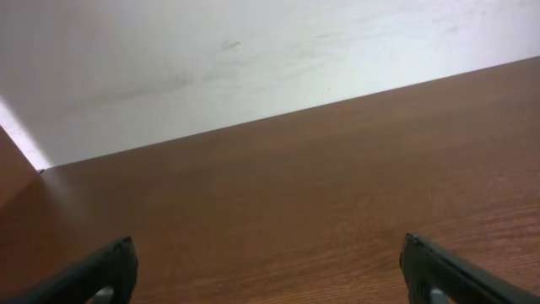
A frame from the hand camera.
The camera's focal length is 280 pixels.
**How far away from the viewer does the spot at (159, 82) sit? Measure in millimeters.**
Around 583 mm.

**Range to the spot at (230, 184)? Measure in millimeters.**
Around 441 mm.

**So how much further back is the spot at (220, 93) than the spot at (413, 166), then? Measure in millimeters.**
Around 224 mm.

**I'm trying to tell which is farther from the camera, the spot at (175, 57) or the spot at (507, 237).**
The spot at (175, 57).

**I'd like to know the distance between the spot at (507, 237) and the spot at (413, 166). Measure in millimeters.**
Around 137 mm.

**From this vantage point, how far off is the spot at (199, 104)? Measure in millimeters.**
Around 611 mm.

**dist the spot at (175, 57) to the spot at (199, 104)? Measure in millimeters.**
Around 107 mm.

